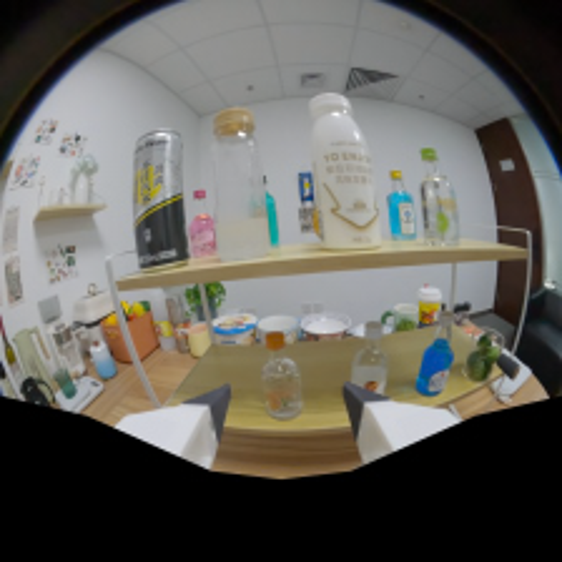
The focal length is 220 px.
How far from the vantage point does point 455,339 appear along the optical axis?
27.7cm

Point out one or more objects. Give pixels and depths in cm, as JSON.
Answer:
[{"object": "wooden counter", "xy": [239, 365], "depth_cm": 31.8}, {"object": "orange-brown cap", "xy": [277, 339], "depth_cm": 19.4}, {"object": "dark can", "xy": [159, 201], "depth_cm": 16.4}, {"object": "green cap", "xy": [427, 154], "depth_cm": 14.3}, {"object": "cork lid", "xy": [234, 121], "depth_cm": 15.0}, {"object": "blue squat bottle", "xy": [435, 367], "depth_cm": 17.6}]

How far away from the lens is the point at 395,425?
0.064 meters

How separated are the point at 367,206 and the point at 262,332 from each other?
50.7 cm

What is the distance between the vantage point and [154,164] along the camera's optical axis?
6.04 inches

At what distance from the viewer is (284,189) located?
1859 mm

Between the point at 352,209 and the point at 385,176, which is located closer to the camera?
the point at 352,209

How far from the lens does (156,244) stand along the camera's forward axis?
0.169 meters

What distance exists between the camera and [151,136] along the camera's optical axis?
14.5 cm

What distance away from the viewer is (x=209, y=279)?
15.6 centimetres

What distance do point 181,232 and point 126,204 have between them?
3.888 ft

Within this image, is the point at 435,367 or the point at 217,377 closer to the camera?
the point at 435,367

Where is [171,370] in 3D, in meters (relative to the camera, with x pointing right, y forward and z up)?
(-0.330, 0.567, -0.265)

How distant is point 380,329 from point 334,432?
11.6 centimetres

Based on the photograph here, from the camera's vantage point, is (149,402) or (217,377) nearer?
(217,377)

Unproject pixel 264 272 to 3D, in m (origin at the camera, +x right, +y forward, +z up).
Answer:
(-0.011, 0.151, 0.007)

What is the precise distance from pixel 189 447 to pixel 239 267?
0.118 m

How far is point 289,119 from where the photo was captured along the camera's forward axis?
1.697 meters
